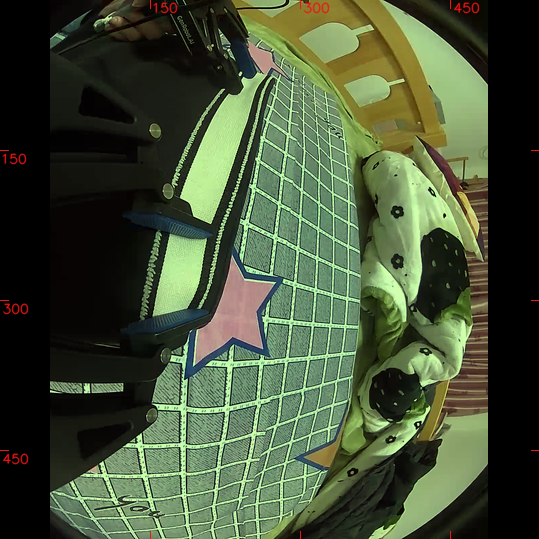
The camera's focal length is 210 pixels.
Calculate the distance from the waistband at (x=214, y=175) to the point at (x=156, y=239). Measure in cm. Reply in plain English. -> Straight line: 6.4 centimetres.
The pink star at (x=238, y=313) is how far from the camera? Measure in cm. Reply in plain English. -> Looks like 17.7 centimetres.
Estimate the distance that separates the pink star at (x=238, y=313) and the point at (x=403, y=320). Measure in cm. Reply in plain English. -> It's about 31.8 centimetres.
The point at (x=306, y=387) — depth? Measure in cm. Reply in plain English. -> Somewhere near 22.8 centimetres.
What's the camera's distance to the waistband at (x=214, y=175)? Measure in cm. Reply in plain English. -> Maybe 13.5 centimetres.
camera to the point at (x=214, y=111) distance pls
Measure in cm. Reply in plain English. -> Around 13.5 centimetres.
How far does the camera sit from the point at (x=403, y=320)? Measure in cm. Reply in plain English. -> Estimated at 30.8 centimetres.
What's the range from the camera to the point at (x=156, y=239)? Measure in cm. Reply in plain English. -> Maybe 10.5 centimetres.
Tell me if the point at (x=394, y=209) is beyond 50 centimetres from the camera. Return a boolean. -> False
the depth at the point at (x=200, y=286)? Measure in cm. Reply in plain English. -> That's 12.4 centimetres.
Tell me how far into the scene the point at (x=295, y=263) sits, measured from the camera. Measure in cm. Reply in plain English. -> About 23.6 centimetres.
